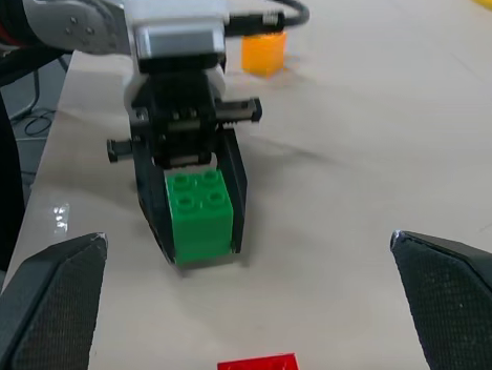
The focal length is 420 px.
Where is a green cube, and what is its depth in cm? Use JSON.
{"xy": [200, 207], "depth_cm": 19.9}
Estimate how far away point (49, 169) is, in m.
0.297
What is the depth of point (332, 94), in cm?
35.8
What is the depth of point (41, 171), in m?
0.295
